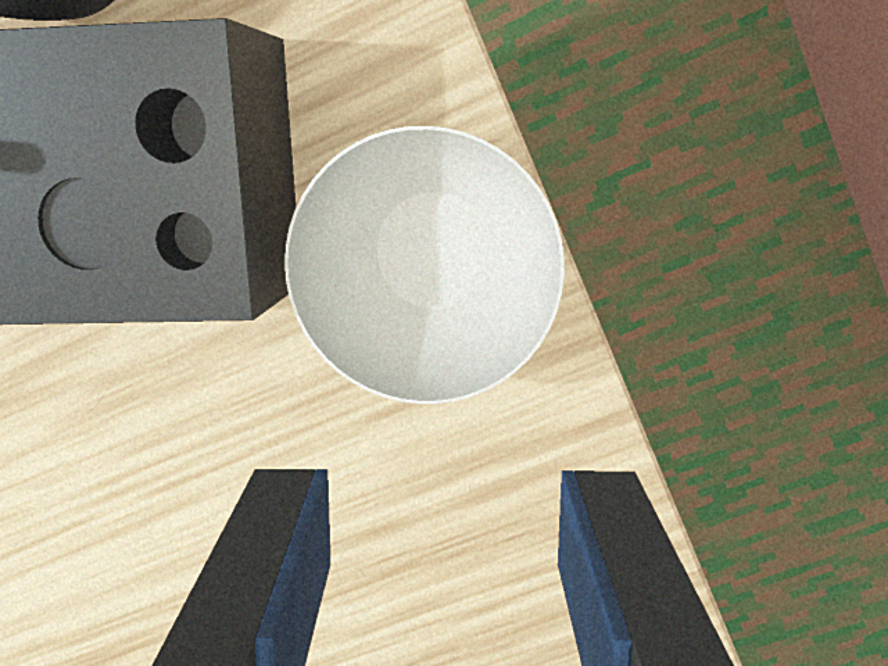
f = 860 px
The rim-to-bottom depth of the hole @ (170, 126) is 0.036m.
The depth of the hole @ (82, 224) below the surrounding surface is 0.004m.
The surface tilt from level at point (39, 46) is 0°.
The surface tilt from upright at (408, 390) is 6°.
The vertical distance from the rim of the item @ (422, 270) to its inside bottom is 0.054m.
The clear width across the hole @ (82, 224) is 0.036m.
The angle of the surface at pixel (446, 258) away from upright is 90°.
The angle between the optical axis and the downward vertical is 14°.
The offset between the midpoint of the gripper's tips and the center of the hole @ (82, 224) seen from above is 0.160m.
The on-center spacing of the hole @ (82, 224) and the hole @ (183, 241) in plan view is 0.041m.
